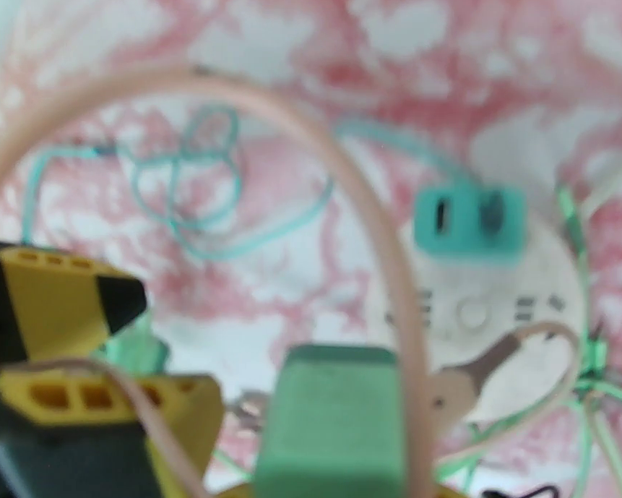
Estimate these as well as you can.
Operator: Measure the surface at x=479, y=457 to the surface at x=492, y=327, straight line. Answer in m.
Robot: 0.08 m
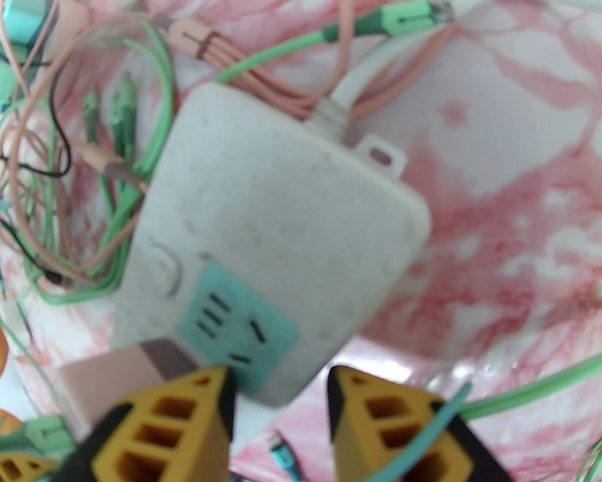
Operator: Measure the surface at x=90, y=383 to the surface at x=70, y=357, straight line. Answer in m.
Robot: 0.22 m
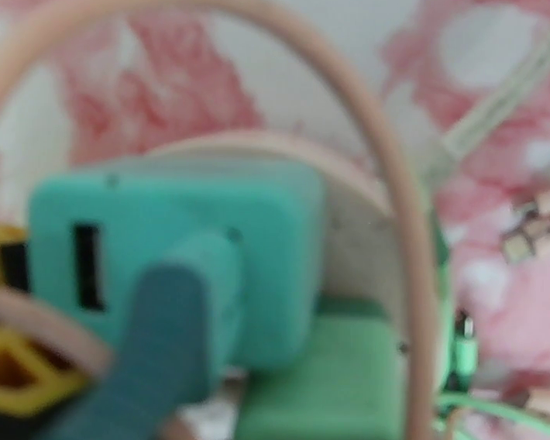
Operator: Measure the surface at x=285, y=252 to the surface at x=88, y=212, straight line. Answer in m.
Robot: 0.03 m
